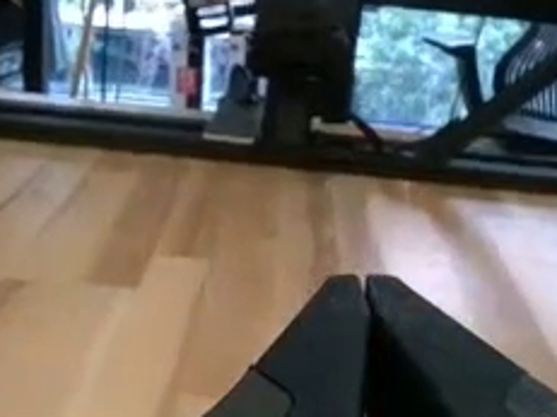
- From where the camera sits, does the point at (461,124) lie nearer than the point at (61,266)? (yes/no)
- No
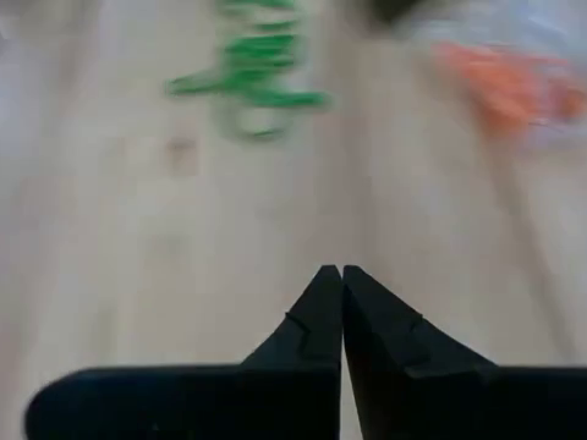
- From where the camera sits, does the point at (239,170) lie nearer than the point at (426,48)? (yes/no)
- Yes
